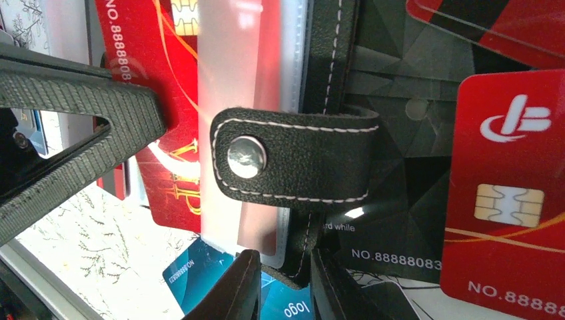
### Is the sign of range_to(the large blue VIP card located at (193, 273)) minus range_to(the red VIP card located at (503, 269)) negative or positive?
Positive

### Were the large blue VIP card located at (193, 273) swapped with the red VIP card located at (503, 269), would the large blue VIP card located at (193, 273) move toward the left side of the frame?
No

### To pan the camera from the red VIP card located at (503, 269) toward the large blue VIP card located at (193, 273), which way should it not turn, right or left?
Right

